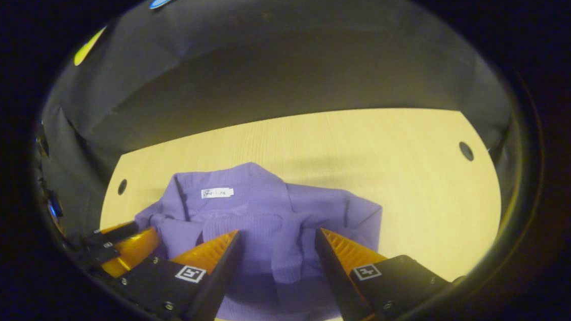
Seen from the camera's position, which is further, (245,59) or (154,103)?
(154,103)

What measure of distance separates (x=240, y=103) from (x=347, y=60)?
22.2 cm

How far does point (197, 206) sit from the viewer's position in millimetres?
223

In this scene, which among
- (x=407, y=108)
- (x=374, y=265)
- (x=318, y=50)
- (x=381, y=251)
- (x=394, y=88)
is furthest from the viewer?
(x=407, y=108)

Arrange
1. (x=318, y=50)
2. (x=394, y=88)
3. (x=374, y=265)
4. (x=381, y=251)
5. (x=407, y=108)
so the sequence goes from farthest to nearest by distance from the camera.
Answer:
(x=407, y=108) > (x=394, y=88) > (x=318, y=50) > (x=381, y=251) > (x=374, y=265)

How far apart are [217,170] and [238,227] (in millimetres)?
125

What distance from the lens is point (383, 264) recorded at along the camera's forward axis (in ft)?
0.21

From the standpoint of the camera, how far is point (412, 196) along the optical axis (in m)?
0.18

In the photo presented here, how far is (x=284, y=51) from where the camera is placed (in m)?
0.20

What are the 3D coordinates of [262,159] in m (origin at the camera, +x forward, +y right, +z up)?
(0.274, -0.039, 0.002)

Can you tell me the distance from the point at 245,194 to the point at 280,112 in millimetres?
205

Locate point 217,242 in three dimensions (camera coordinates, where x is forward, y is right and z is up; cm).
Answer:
(11.8, -6.0, -8.4)

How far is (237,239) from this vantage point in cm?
13.5

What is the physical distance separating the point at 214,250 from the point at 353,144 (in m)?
0.26

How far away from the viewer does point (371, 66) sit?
212 millimetres

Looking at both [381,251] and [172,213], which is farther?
[172,213]

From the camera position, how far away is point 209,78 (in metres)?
0.23

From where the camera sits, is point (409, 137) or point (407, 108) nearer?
point (409, 137)

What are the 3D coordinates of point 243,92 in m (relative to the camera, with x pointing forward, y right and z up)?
(0.269, -0.076, 0.144)

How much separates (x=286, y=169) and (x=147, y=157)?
0.42 meters

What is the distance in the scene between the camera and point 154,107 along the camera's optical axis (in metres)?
0.26

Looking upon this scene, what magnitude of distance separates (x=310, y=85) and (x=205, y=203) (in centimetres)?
29.0

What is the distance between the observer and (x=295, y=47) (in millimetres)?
190
